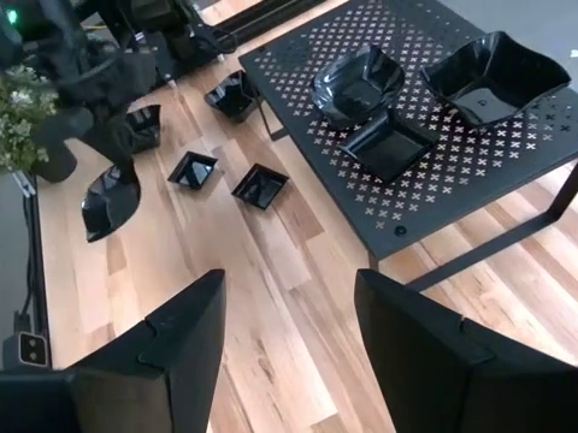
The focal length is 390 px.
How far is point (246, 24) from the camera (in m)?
0.778
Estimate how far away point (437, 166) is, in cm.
33.9
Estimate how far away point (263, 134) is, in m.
0.625
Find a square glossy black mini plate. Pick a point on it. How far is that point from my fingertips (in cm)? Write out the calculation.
Where the fingertips would meet: at (297, 283), depth ≈ 10.9 cm
Square glossy black mini plate: at (258, 188), depth ≈ 56.0 cm
Ahead = object depth - fingertip depth = 56.0 - 10.9 = 45.1 cm
Right of the fingertips ≈ -1.2 cm
Down from the fingertips ≈ -6.0 cm
Total distance = √(ahead² + right² + down²) = √(45.1² + (-1.2)² + (-6.0)²) = 45.5 cm
